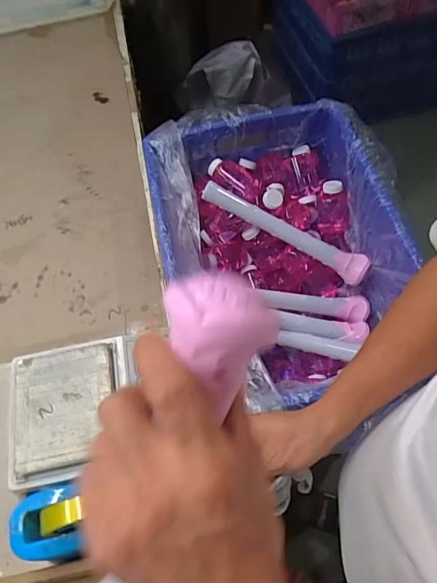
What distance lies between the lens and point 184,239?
0.691m

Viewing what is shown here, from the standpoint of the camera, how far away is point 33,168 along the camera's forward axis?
84.1cm

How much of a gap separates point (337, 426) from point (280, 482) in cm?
7.1

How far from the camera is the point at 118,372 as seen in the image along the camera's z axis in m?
0.588

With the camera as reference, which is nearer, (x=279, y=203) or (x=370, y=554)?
(x=370, y=554)

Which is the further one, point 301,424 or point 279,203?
point 279,203

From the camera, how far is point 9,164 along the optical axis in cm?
84.5

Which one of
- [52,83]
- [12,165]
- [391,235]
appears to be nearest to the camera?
[391,235]

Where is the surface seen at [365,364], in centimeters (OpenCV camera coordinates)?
(13.9, 6.9, 41.0)

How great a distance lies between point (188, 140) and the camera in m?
0.757

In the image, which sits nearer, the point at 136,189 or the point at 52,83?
the point at 136,189

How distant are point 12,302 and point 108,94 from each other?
20.64 inches

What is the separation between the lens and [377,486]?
340 mm

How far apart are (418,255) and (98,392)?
47.4 cm

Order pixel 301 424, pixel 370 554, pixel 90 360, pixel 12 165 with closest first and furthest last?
pixel 370 554 → pixel 301 424 → pixel 90 360 → pixel 12 165

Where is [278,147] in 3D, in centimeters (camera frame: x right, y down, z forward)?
(11.5, -27.2, 82.5)

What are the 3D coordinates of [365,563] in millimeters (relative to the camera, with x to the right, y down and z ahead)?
(117, 216, 346)

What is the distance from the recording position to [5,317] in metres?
0.706

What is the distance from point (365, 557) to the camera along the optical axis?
34.4cm

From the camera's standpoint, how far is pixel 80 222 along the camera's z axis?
31.23 inches

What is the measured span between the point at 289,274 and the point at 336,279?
96mm

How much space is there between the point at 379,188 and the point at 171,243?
33.1 cm

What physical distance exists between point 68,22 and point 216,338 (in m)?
1.341
